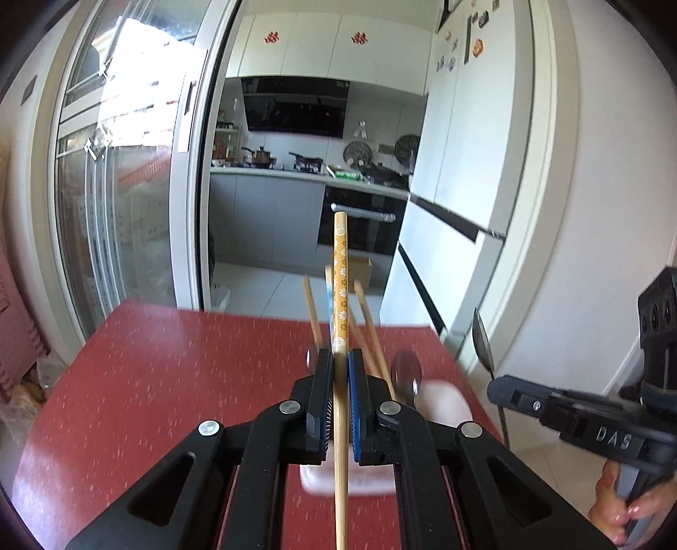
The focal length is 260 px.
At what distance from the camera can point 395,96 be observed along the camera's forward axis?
64.12 inches

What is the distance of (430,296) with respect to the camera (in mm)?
811

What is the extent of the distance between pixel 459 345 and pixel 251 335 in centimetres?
51.5

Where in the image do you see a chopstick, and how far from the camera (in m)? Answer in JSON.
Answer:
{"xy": [341, 271], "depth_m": 0.141}

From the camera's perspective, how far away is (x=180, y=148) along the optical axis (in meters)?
0.38

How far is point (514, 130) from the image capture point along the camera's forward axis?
1.307 feet

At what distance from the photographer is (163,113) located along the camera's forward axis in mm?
343

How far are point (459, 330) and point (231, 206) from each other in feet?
5.83

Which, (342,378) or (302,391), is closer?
(302,391)

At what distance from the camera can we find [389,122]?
74.32 inches

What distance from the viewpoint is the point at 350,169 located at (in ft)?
6.87

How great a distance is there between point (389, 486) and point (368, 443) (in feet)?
0.80

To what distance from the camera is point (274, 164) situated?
1.93 m

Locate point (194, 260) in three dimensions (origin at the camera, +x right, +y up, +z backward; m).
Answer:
(-0.305, 0.060, -0.480)

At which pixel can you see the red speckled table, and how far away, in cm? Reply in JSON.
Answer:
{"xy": [178, 381], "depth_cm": 32.8}

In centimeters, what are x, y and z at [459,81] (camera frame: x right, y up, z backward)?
(42.5, 75.1, -64.5)

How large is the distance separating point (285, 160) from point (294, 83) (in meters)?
0.69

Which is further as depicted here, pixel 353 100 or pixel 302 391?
pixel 353 100

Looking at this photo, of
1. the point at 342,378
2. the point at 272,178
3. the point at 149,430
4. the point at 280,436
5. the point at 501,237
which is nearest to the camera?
the point at 280,436
